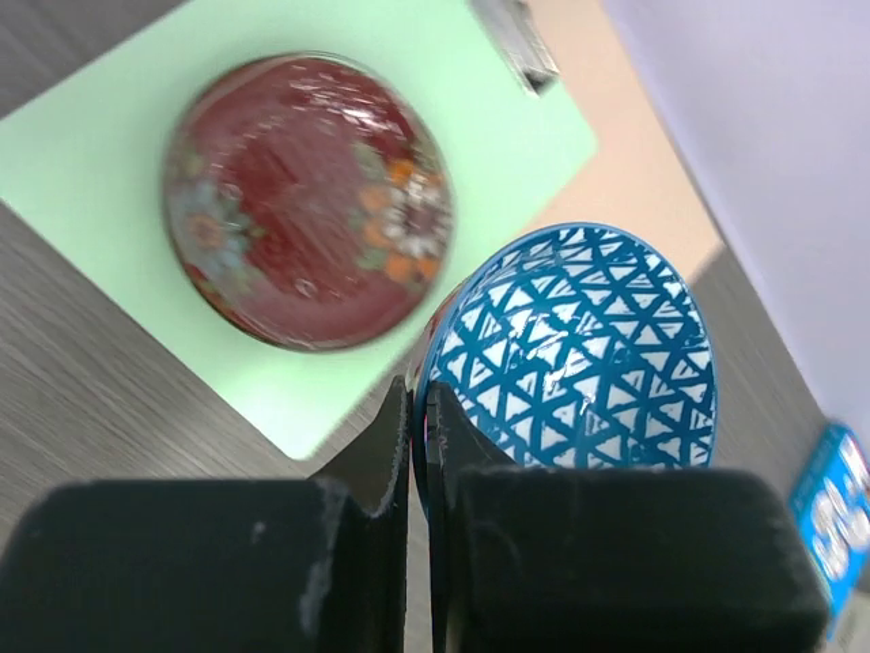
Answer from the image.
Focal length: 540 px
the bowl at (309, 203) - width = 15.7 cm
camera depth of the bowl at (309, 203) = 29.3 cm
